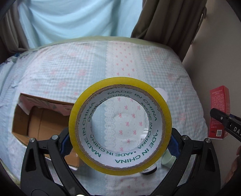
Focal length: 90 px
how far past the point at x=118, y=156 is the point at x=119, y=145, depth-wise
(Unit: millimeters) about 169 millimeters
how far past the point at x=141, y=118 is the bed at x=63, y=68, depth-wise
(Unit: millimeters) about 74 millimeters
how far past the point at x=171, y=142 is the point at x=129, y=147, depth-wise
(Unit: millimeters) about 182 millimeters
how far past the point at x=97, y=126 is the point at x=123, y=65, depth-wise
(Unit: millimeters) about 141 millimeters
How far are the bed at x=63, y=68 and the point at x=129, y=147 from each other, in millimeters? about 441 millimeters
